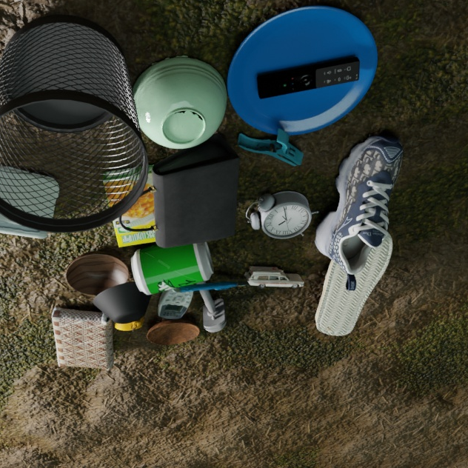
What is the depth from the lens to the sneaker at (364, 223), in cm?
116.1
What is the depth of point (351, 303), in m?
1.321
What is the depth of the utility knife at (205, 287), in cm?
132.3
